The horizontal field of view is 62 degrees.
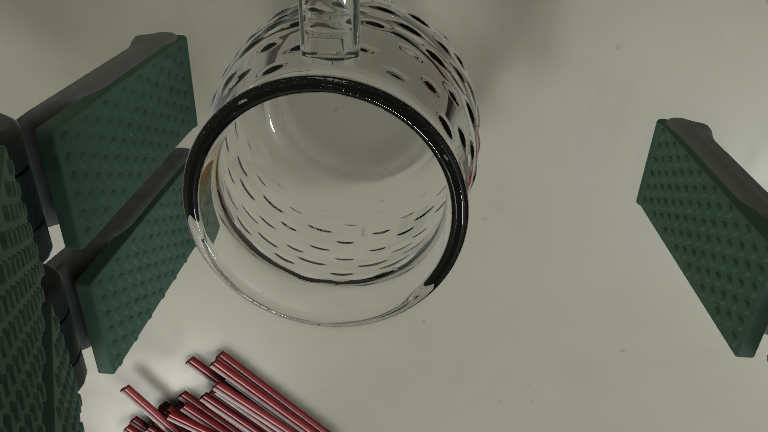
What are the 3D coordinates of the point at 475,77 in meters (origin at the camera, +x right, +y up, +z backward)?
(0.031, 0.047, -0.218)

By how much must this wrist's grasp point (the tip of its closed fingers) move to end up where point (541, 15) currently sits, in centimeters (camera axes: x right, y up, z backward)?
(4.1, 5.1, -3.1)

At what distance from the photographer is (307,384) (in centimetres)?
29.5

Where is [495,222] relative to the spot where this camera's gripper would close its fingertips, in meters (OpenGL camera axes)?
(0.033, -0.016, -0.071)

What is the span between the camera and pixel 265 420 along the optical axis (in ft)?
0.974

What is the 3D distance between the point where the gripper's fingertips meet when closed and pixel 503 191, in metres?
0.073

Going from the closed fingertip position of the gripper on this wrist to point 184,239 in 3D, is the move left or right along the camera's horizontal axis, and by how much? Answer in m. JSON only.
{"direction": "left", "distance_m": 0.067}

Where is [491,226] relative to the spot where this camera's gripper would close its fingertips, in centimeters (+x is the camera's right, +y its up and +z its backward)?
(3.2, -1.7, -7.2)

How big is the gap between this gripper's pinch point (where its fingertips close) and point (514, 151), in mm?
68

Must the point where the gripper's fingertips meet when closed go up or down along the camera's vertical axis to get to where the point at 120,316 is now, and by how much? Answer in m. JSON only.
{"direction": "down", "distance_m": 0.036}

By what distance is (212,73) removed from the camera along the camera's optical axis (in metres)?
0.223

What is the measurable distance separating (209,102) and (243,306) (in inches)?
3.61

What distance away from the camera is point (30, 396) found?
3.21 inches

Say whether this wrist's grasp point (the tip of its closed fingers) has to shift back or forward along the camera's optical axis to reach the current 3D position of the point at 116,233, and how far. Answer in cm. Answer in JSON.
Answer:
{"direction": "back", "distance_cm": 2.7}

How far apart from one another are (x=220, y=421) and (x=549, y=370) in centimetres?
15.7

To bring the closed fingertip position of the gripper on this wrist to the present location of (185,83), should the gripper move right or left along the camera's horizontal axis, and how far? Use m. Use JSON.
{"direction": "left", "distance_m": 0.063}

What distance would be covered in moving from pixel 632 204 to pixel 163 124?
0.168m

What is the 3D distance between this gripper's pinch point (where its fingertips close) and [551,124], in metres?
0.072

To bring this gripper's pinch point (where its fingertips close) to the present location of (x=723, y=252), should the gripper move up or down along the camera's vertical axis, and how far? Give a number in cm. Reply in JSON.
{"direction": "down", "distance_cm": 2.1}

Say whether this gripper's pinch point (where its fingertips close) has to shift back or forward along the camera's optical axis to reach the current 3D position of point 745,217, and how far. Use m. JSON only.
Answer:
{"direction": "back", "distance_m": 0.045}
